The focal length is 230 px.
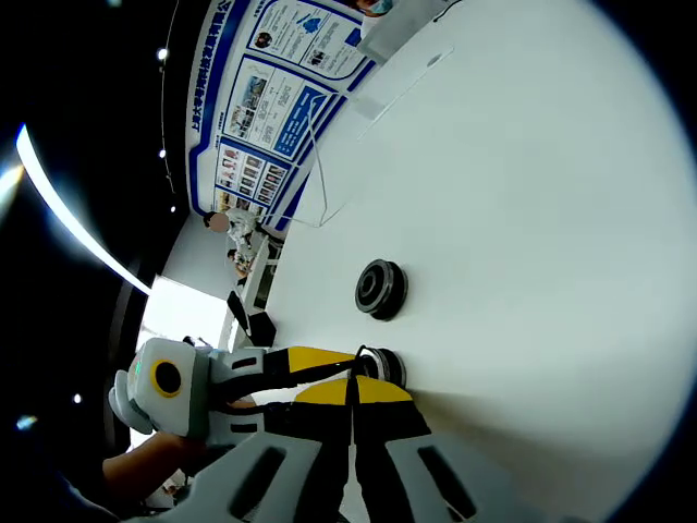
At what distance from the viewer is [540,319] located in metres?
0.073

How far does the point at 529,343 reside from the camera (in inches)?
2.92

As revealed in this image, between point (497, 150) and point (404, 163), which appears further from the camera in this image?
point (404, 163)

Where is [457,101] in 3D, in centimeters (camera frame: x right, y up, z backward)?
(11.0, 17.6, -17.5)

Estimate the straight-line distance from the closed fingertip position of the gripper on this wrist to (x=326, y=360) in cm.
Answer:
2.8

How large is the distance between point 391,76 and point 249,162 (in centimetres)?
281.2

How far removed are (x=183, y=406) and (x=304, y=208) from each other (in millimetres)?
644

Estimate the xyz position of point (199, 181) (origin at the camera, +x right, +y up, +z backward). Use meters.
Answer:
(-2.500, 1.443, -2.955)

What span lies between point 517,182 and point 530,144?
3.1 centimetres

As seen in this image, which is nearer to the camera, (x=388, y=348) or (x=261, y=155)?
(x=388, y=348)

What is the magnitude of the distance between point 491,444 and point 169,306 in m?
4.633

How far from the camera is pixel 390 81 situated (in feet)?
1.448

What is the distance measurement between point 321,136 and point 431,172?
252.8 cm

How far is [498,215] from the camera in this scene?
0.111 m

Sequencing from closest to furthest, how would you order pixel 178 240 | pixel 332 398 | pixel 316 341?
1. pixel 332 398
2. pixel 316 341
3. pixel 178 240

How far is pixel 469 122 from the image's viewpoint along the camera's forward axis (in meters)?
0.152

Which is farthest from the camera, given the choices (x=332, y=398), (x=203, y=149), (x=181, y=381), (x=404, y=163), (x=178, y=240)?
(x=178, y=240)

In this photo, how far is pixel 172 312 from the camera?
10.429 feet

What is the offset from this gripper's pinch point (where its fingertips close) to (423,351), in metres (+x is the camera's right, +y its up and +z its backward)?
(0.038, 0.013, -0.002)

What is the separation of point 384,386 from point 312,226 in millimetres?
438

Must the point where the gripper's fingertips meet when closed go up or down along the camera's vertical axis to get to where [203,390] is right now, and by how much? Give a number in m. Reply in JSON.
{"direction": "down", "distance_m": 0.026}

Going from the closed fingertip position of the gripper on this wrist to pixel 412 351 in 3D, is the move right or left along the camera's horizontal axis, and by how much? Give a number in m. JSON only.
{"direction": "right", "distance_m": 0.033}

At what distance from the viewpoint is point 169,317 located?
3.116 metres

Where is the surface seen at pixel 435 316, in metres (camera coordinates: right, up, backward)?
(0.049, -0.028, -0.130)

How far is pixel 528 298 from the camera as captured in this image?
3.24 inches

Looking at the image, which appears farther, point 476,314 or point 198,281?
point 198,281

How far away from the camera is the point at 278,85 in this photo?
163.0 cm
